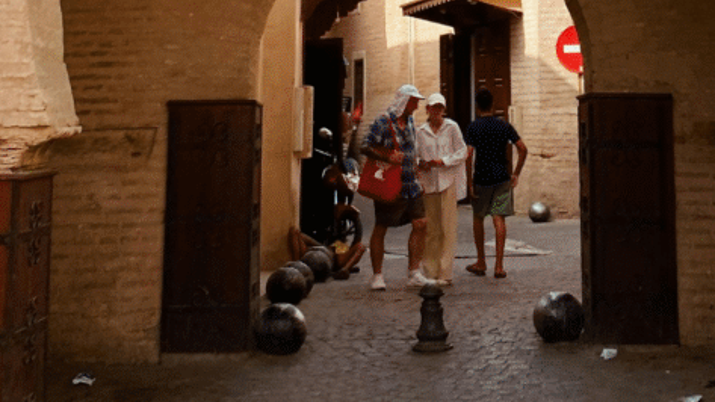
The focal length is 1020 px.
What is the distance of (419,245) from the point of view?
401 inches

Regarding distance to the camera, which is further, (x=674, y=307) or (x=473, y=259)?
(x=473, y=259)

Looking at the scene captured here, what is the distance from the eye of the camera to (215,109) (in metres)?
7.34

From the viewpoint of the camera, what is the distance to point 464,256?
12746 millimetres

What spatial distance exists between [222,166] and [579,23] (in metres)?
2.83

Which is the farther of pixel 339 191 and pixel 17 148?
pixel 339 191

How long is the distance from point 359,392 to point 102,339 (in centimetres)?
203

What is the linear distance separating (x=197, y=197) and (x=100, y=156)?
2.34 ft

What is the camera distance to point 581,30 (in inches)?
295

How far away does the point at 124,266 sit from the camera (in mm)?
7363

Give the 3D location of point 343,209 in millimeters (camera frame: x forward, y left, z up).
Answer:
(12495, 150, -96)

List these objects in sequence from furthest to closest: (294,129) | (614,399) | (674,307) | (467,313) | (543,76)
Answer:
(543,76)
(294,129)
(467,313)
(674,307)
(614,399)

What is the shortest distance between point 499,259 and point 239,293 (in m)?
3.93

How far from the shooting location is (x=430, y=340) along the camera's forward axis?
7.45 meters

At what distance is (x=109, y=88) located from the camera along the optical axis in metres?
7.36

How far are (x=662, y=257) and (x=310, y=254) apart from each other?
4.44 m

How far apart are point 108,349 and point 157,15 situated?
2.35m

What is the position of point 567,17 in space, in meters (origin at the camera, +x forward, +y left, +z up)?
(17.99, -3.79, 3.31)

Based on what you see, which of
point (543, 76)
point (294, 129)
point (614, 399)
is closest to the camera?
point (614, 399)

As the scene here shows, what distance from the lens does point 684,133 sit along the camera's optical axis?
23.5ft

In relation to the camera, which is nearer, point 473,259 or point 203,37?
point 203,37

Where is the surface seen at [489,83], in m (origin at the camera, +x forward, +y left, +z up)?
(19.85, -2.59, 2.30)

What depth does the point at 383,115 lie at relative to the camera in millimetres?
9757
